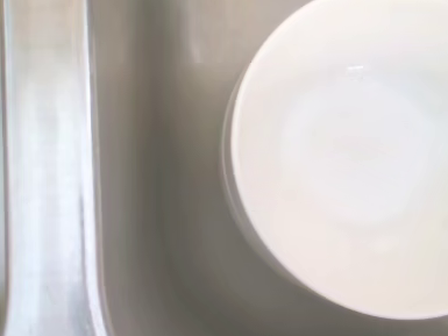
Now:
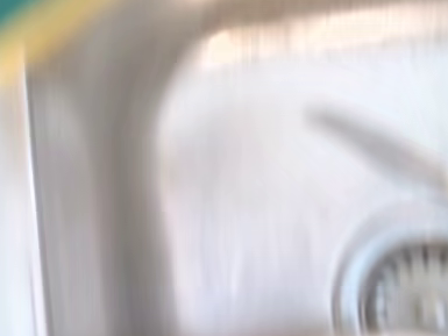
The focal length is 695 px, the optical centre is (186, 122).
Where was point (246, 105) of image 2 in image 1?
out of view
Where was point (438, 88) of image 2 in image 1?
out of view
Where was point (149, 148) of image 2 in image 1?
out of view
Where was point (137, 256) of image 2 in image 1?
out of view
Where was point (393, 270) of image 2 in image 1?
out of view
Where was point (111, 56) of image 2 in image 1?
out of view
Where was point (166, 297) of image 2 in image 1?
out of view
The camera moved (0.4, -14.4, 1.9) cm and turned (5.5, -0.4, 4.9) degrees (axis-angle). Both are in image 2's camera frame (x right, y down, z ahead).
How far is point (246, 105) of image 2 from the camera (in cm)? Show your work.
Same point in image 1: out of view, so can't triangulate
Depth ≈ 45.3 cm
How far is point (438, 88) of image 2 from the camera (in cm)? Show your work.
Same point in image 1: out of view, so can't triangulate
Depth ≈ 45.3 cm
